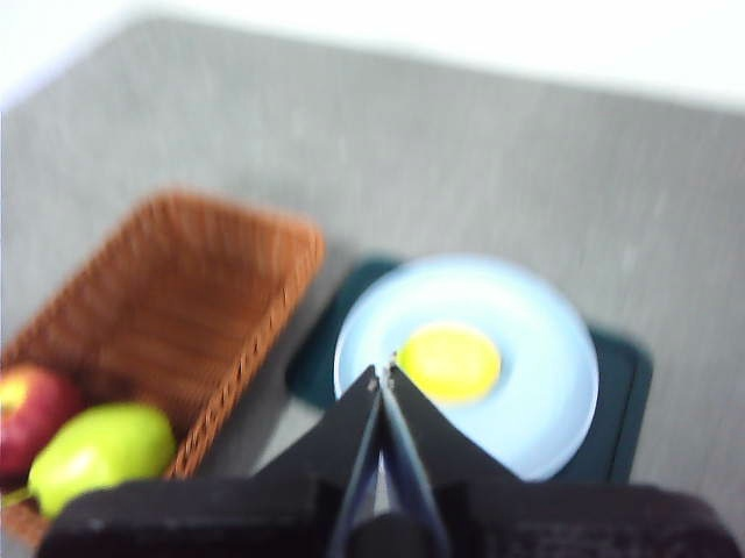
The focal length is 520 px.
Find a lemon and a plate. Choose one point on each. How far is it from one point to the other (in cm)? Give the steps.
Lemon: pixel (451, 362), depth: about 37.2 cm
Plate: pixel (547, 385), depth: about 40.3 cm
Difference across the image: about 8.1 cm
Depth difference = 40.3 - 37.2 = 3.1 cm
Total distance = sqrt(difference across the image^2 + depth difference^2) = sqrt(8.1^2 + 3.1^2) = 8.7 cm
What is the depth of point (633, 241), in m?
0.501
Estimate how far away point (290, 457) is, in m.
0.086
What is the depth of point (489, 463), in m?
0.085
